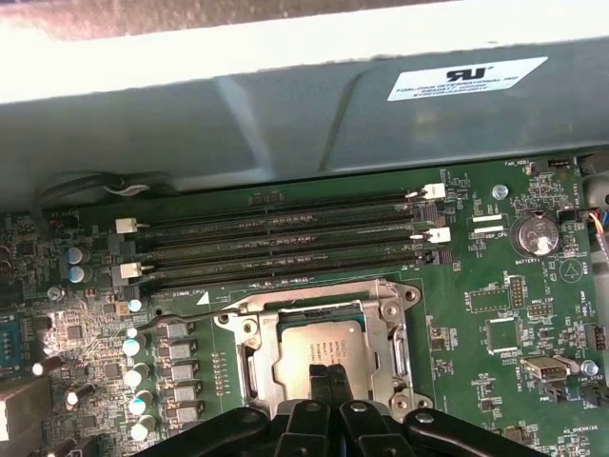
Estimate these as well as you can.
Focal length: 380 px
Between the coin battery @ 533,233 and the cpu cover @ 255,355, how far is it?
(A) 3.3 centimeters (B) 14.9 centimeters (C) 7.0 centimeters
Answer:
(B)
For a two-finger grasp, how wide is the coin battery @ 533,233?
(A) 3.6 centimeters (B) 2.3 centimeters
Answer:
(B)
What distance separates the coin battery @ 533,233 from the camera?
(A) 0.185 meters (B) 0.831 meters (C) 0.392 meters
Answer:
(A)
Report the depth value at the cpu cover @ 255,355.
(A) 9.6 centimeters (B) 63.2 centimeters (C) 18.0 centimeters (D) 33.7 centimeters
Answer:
(C)
